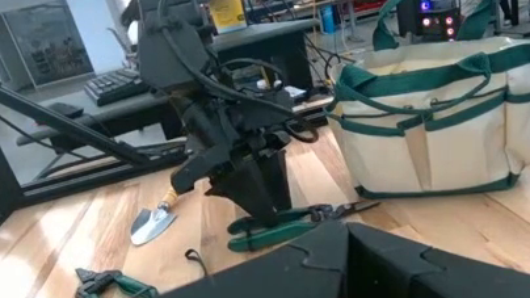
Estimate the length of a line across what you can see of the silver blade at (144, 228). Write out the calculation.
Physical size ≈ 5.6 cm
Endpoints: (131, 242), (163, 210)
Size in the image = √((163 − 131)² + (242 − 210)²) = 45 px
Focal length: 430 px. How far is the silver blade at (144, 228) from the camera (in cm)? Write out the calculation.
Depth = focal length × physical size / size in the image = 430 × 5.6 / 45 = 53.5 cm
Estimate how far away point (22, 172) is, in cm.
82.2
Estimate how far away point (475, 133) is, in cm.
41.5
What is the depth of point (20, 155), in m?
0.824
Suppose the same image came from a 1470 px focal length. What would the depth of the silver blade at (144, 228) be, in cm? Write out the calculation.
Depth = focal length × physical size / size in the image = 1470 × 5.6 / 45 = 182.9 cm
